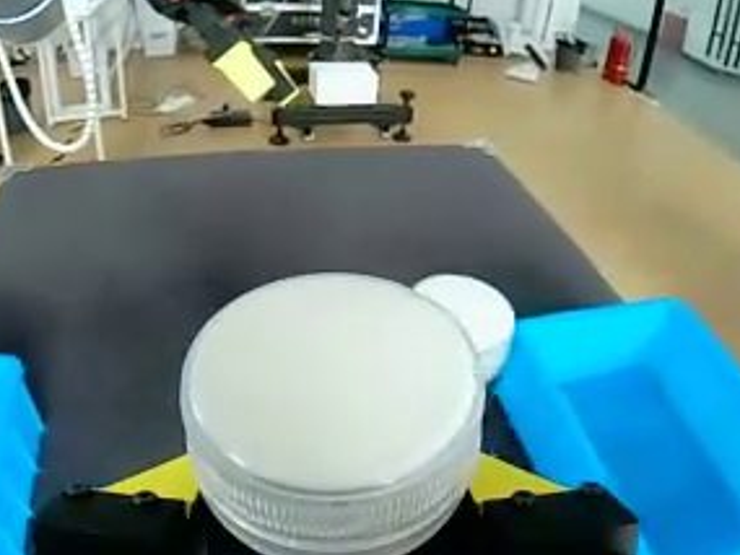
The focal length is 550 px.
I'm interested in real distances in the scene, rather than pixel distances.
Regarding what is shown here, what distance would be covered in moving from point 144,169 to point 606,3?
4.77 metres

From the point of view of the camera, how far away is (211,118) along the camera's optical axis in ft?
8.67

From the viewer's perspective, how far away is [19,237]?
507 mm

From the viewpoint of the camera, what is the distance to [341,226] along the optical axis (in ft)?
1.91

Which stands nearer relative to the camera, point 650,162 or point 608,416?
point 608,416

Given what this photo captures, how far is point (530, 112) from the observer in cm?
316.3

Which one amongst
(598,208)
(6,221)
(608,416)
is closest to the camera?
(608,416)

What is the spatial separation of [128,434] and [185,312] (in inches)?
5.30

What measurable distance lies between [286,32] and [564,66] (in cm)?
225.8

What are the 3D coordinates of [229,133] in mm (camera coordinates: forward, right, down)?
(2527, -675, -692)

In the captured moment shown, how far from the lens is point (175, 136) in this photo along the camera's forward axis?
247.4 cm

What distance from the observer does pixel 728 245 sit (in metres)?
2.17

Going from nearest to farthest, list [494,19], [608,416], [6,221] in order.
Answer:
[608,416]
[6,221]
[494,19]

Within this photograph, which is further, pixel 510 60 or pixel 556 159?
pixel 510 60

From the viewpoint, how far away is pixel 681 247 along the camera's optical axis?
211.7 centimetres

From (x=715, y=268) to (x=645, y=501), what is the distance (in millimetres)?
2105

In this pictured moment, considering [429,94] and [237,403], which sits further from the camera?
[429,94]

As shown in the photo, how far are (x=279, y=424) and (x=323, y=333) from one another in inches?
0.64

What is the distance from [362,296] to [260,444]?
1.14 inches

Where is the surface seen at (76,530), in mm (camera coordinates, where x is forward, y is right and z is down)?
(71, -46, 41)

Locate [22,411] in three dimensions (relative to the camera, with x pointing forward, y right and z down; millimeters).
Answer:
(293, -221, 88)

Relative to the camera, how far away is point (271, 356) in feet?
0.26

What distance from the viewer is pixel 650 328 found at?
418 mm
